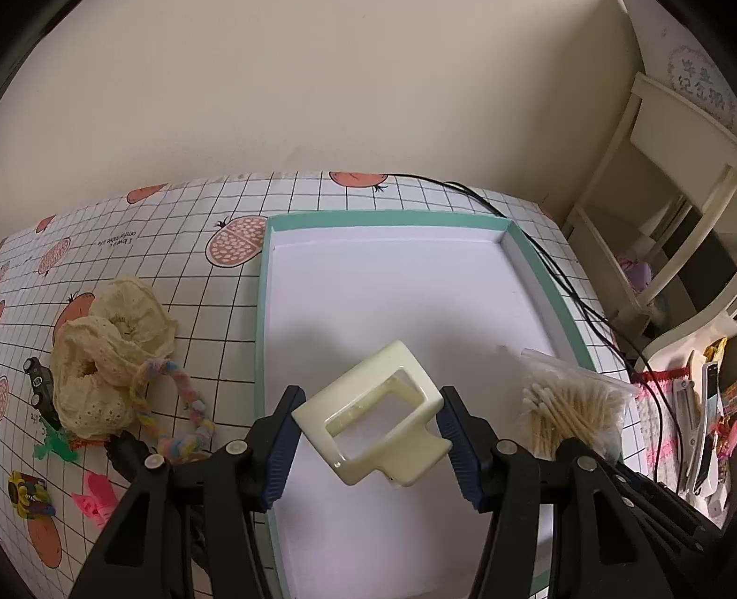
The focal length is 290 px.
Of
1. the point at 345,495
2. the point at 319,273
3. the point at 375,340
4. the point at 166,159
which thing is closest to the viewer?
the point at 345,495

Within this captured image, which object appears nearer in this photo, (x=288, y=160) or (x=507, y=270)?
(x=507, y=270)

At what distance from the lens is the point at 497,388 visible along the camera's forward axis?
0.589 feet

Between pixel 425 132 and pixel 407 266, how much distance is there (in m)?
0.212

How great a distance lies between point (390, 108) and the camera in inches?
11.71

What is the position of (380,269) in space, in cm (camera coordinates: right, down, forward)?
(1.0, -2.4, 23.1)

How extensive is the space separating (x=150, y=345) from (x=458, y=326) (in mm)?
219

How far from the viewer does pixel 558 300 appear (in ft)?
0.674

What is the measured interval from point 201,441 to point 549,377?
0.213 meters

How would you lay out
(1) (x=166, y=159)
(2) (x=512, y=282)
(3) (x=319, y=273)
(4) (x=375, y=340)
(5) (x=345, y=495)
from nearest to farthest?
(5) (x=345, y=495)
(4) (x=375, y=340)
(3) (x=319, y=273)
(2) (x=512, y=282)
(1) (x=166, y=159)

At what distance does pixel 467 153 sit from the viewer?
344 millimetres

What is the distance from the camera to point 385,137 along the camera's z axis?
0.330 metres

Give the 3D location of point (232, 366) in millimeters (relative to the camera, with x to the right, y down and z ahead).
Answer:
(-90, 43, 172)

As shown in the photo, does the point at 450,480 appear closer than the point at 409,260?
Yes

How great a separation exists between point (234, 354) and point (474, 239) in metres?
0.236

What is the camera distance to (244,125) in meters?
0.297

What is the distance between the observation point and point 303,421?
0.090 m

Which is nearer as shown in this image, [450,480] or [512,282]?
[450,480]

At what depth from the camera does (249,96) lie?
0.878 ft

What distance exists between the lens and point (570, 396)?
13.8 centimetres

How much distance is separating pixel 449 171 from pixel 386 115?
0.391 feet

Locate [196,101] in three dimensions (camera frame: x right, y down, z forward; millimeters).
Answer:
(-218, -259, 254)

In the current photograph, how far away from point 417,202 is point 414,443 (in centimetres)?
26.6
